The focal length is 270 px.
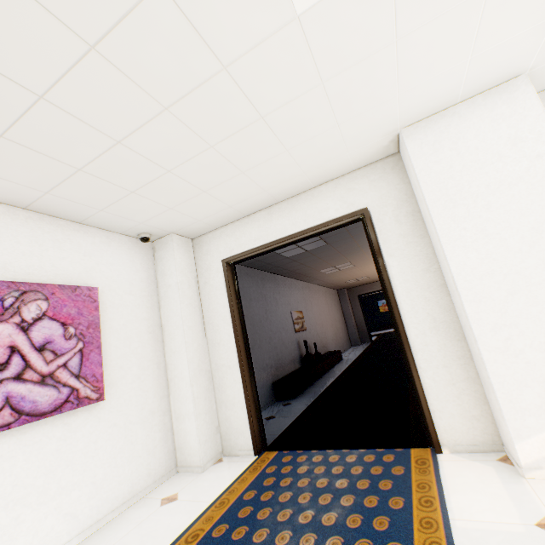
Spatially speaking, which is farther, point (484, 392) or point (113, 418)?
point (113, 418)

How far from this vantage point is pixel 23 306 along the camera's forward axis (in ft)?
7.81

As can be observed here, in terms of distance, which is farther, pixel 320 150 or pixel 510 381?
pixel 320 150

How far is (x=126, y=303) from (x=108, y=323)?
332 mm

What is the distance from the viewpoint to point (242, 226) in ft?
12.5

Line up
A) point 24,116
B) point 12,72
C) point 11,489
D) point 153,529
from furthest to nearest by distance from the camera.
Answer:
point 153,529, point 11,489, point 24,116, point 12,72

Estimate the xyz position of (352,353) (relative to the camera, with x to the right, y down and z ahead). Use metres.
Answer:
(3.25, 3.32, 11.11)

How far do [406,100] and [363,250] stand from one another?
5.11 m

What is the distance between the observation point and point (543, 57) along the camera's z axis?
2.13 meters

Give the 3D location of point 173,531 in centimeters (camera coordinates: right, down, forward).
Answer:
(-80, 209, 220)

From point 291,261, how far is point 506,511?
5.37 m

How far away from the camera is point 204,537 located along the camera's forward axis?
2035 millimetres

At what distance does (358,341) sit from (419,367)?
12.0 metres

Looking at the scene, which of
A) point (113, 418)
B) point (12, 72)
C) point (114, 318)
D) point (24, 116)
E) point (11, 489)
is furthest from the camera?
point (114, 318)

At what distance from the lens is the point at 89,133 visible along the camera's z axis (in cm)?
196

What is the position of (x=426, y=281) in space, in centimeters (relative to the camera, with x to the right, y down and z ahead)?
(155, 9, 275)

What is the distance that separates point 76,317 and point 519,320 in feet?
12.9

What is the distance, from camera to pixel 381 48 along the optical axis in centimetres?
179

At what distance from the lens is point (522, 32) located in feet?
6.19

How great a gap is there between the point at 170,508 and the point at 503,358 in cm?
317

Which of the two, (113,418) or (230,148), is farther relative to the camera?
(113,418)

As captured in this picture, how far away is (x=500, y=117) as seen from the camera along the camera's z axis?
2.30 m

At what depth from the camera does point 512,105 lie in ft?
7.46
